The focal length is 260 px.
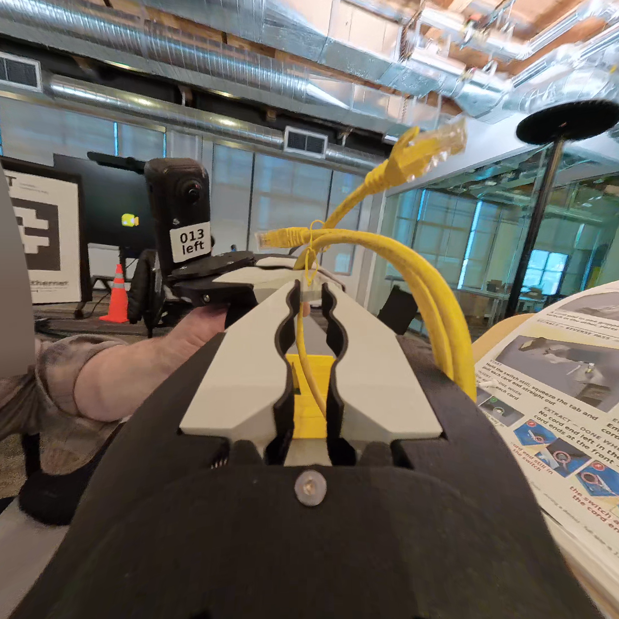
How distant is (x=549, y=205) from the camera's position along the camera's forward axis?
13.483 ft

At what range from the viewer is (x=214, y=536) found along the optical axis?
0.142 ft

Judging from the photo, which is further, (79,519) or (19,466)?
(19,466)

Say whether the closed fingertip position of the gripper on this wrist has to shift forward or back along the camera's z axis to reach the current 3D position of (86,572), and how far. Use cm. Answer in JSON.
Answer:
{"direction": "back", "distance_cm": 11.3}

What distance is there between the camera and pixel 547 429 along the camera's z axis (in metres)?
0.268

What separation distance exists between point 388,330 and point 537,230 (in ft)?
6.207

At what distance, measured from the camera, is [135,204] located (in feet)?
10.720

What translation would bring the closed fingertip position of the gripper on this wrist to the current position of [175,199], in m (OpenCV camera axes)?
(-0.104, -0.070, 0.047)

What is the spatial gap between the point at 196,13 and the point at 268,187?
2.935 m

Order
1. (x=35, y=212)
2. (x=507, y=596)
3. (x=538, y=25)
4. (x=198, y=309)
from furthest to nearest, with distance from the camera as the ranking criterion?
(x=538, y=25) → (x=35, y=212) → (x=198, y=309) → (x=507, y=596)

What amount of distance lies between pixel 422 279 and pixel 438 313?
14 millimetres

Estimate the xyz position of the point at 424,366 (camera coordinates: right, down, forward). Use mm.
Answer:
(36, 18, 82)

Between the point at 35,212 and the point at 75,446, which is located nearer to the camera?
the point at 75,446

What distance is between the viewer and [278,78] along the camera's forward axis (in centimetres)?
269.3

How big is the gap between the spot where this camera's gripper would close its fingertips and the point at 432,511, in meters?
0.119

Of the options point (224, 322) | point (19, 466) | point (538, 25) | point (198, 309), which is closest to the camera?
point (224, 322)

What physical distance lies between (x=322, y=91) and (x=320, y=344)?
298.4 centimetres

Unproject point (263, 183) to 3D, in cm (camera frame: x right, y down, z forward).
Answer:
(-87.5, -239.2, 494.7)

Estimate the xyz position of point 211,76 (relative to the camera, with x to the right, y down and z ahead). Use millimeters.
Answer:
(-999, -2381, 2651)

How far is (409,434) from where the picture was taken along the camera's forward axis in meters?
0.063

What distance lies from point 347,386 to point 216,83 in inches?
147.65

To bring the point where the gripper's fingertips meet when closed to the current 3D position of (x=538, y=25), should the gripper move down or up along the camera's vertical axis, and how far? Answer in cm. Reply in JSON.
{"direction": "up", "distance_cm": 268.5}

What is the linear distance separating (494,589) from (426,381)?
0.044m

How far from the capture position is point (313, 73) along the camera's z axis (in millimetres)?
2747

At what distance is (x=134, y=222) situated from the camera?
330.5 centimetres

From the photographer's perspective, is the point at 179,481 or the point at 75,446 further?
the point at 75,446

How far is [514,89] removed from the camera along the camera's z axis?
249.5 centimetres
